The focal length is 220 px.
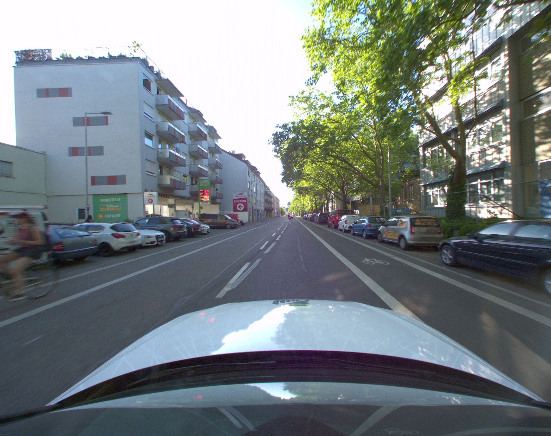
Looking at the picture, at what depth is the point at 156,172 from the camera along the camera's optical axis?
24.2 metres

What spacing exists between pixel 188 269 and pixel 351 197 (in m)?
62.3

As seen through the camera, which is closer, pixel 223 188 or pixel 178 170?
pixel 178 170

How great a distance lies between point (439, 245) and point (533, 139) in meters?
11.8

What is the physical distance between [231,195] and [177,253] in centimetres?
3818

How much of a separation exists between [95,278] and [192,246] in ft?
18.0

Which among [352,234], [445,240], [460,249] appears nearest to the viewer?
[460,249]

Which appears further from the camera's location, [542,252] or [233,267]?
[233,267]

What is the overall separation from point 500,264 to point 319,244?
256 inches

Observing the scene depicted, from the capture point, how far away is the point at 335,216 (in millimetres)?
22289

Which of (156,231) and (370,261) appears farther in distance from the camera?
(156,231)

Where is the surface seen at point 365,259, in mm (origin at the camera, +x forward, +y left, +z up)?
(7099, -2946, -1326)

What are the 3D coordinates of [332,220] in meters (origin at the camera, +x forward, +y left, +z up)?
(23.40, -6.10, -0.30)

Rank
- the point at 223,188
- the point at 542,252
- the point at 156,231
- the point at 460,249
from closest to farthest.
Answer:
the point at 542,252 < the point at 460,249 < the point at 156,231 < the point at 223,188

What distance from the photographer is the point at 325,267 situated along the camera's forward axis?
617 cm

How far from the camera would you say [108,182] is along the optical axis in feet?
72.2

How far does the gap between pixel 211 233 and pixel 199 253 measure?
11038 millimetres

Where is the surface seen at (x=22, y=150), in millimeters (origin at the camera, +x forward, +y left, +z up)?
(20756, 22196, 5834)

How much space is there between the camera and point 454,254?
6045 millimetres

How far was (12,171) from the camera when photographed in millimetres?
20088

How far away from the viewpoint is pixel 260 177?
66413 mm

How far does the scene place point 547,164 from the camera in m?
12.3

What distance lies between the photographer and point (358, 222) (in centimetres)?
1440
